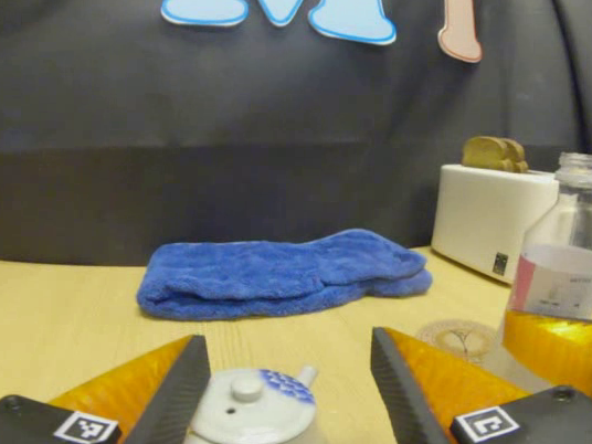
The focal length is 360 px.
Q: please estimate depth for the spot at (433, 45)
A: Approximately 554 millimeters.
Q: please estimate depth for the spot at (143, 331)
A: Approximately 317 millimeters.
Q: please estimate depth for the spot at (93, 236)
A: Approximately 445 millimeters.
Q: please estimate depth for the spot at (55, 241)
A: Approximately 427 millimeters.
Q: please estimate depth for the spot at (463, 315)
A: Approximately 366 millimeters.
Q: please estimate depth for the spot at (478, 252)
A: Approximately 488 millimeters.
